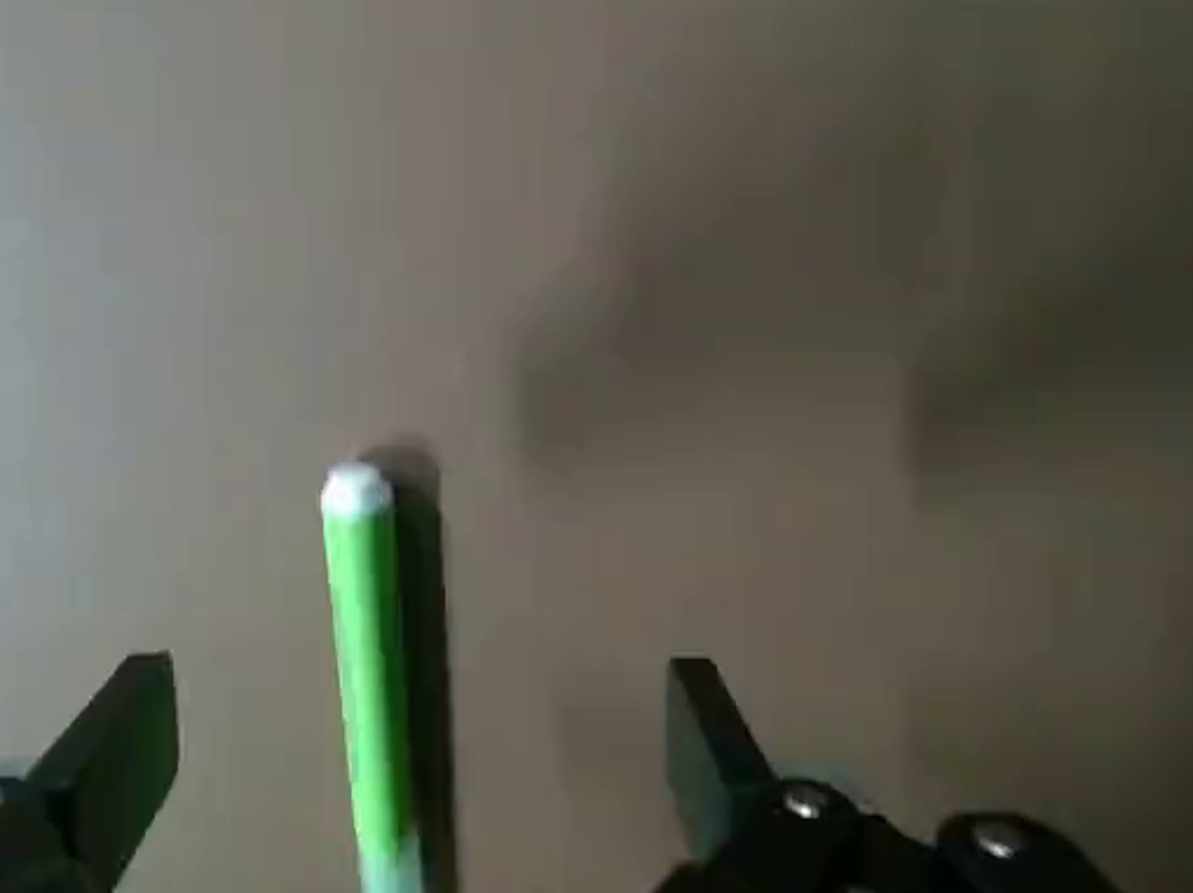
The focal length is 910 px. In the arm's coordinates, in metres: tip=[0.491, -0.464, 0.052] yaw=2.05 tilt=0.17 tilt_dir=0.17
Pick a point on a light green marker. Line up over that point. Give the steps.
Light green marker: pixel (359, 669)
Where the gripper would land: (450, 539)
Error right in the picture ≈ -0.020 m
Error up in the picture ≈ -0.027 m
Picture right, in the arm's axes = (cos(yaw), sin(yaw)) = (cos(2.05), sin(2.05)) = (-0.461, 0.887)
Picture up, in the arm's axes = (-sin(yaw), cos(yaw)) = (-0.887, -0.461)
Move = error right · picture right + error up · picture up = -0.020 · (-0.461, 0.887) + (-0.027) · (-0.887, -0.461) = (0.033, -0.005) m
Target = tip + move = (0.491, -0.464) + (0.033, -0.005) = (0.524, -0.469) m
Length of the move = √(0.033² + (-0.005)²) = 0.033 m
Lined up before the move (within 0.02 m)? 0.033 ≥ 0.02, so no
